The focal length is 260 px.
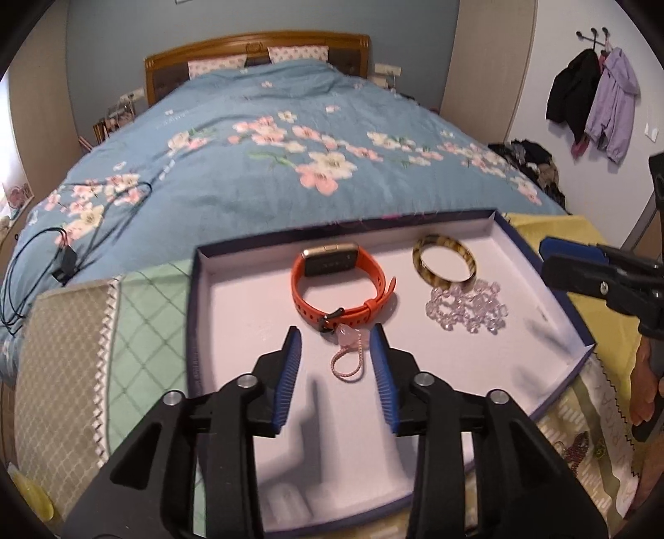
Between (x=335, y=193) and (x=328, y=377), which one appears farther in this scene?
(x=335, y=193)

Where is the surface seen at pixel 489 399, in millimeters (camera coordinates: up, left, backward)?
(-42, -50, -63)

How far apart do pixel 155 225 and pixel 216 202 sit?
102 mm

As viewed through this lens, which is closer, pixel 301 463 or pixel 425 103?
pixel 301 463

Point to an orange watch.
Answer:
(309,305)

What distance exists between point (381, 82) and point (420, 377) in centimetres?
241.8

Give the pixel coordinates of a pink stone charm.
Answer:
(347,335)

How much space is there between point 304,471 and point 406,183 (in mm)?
456

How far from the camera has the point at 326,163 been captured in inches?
17.85

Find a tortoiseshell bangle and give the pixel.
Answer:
(438, 283)

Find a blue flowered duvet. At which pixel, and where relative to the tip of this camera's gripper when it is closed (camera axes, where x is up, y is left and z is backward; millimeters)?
(257,174), offset (184, 124, -250)

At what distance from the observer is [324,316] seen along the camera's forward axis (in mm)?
152

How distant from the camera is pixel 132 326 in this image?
0.481 feet

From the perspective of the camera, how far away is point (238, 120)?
0.569 metres

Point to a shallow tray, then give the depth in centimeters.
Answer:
(233, 307), 17.0 centimeters

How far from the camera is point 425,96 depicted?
1.961m

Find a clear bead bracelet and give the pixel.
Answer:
(469, 309)

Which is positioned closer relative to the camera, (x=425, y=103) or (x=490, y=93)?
(x=490, y=93)

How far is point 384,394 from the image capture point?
0.271ft

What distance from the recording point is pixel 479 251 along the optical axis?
0.233 m

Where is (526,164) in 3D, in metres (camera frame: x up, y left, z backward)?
(0.629, -1.169, -1.141)

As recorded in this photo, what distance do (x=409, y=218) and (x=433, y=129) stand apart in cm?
85.2

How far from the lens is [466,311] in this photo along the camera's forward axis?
182 millimetres
